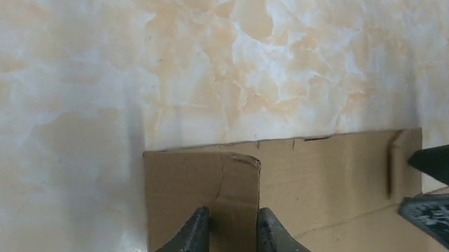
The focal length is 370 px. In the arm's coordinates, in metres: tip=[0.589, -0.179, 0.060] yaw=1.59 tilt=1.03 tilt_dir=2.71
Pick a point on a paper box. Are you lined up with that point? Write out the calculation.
Paper box: at (325, 189)
Spot straight below the gripper: (191, 210)
Offset right in the picture ≈ 0.100 m
Offset up in the picture ≈ 0.008 m
Picture right, in the arm's axes = (cos(yaw), sin(yaw)) = (cos(1.59), sin(1.59)) = (-0.019, 1.000)
Picture up, in the arm's axes = (-sin(yaw), cos(yaw)) = (-1.000, -0.019)
Move = offset right · picture right + offset up · picture up = 0.100 · (-0.019, 1.000) + 0.008 · (-1.000, -0.019) = (-0.010, 0.100) m
Target = tip + move = (0.589, -0.179) + (-0.010, 0.100) = (0.579, -0.079) m
Length of the move = √((-0.010)² + 0.100²) = 0.100 m
Lined up (within 0.02 m)? 0.100 ≥ 0.02, so no
